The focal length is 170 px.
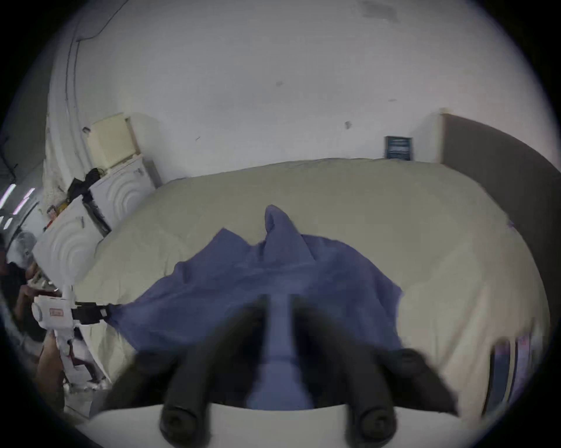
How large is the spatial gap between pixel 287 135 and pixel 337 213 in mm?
659

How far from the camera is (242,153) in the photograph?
987 millimetres

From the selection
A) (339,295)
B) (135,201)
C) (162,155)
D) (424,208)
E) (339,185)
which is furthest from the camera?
(162,155)

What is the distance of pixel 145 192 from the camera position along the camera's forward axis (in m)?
1.099

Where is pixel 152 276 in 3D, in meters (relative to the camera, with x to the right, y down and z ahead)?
(-0.353, 0.143, 0.353)

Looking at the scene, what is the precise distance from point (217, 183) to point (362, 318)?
85.4 cm

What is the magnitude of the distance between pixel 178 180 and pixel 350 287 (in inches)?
52.94

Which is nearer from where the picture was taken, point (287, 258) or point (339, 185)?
point (287, 258)

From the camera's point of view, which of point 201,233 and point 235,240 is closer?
point 235,240

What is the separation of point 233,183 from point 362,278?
2.332 ft

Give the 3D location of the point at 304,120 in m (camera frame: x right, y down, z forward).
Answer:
(0.130, -0.572, 0.793)

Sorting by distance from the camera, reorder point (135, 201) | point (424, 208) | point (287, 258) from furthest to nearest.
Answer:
point (135, 201) > point (424, 208) > point (287, 258)

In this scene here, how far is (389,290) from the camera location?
0.224 m

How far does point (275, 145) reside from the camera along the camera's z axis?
2.995 ft

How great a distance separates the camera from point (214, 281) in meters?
0.288

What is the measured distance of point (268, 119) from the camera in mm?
827

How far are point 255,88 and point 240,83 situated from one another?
0.335 feet

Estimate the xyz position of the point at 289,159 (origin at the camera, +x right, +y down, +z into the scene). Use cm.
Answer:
(5.7, -39.2, 95.3)

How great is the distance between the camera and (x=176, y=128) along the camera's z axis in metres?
0.946

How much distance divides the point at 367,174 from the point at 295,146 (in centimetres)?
46.8

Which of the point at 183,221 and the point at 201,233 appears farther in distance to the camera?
the point at 183,221

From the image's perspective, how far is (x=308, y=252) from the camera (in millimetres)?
314

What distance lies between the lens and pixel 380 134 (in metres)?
0.729
